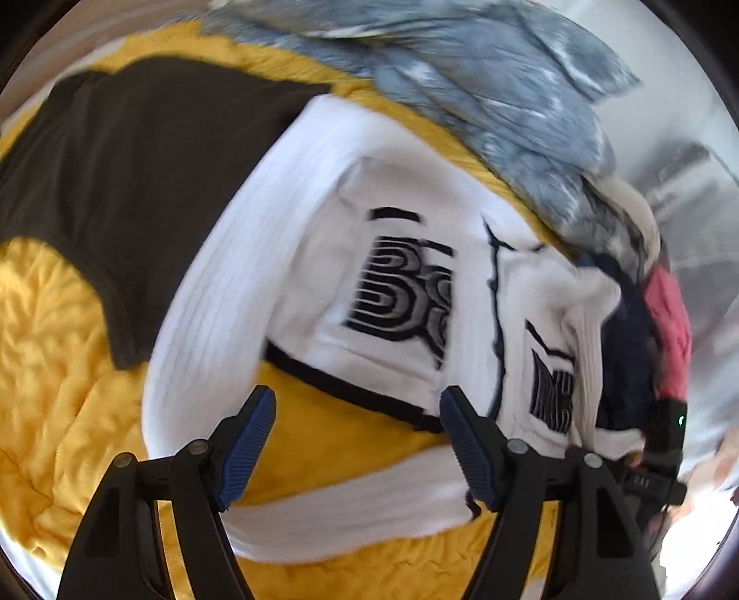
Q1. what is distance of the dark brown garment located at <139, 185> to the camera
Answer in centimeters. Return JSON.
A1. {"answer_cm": 13.7}

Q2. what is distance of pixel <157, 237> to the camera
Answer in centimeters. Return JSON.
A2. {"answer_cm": 13.1}

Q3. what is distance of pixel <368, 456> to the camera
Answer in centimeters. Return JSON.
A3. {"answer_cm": 14.3}

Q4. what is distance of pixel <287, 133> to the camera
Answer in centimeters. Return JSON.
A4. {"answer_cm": 15.7}

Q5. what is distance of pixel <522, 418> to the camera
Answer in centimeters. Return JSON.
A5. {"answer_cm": 20.2}

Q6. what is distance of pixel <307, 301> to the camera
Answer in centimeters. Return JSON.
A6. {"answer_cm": 15.7}

